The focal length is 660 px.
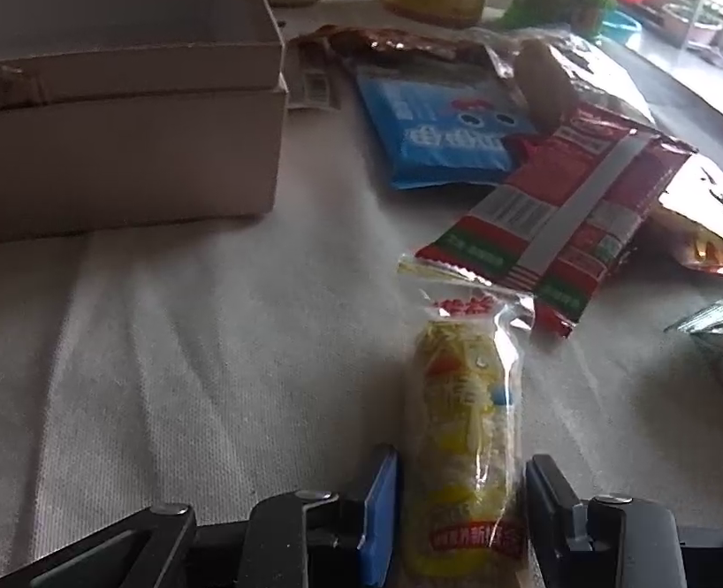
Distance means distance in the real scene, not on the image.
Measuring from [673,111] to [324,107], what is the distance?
26.5 centimetres

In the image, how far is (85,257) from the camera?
207mm

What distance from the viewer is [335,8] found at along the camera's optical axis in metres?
0.44

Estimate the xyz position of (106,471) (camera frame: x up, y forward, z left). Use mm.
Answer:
(-42, 148, 63)

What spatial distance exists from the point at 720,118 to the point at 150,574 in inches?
18.77

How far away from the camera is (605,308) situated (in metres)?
0.23

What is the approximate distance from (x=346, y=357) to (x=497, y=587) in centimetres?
9.0

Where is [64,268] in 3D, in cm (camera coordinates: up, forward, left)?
(0.9, 20.1, 9.8)

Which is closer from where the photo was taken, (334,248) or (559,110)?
(334,248)

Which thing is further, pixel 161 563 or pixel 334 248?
pixel 334 248

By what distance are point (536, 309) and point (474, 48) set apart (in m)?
0.20

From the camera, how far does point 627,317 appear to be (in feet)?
0.74

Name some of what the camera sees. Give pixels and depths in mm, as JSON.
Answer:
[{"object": "open pink box", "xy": [42, 80], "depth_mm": 178}, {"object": "long yellow snack packet", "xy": [464, 434], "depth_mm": 134}]

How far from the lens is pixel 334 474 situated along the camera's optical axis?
0.16m

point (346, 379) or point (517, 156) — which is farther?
point (517, 156)

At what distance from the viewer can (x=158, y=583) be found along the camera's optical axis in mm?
75

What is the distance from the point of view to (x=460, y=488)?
0.13m

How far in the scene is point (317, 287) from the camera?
0.21 m
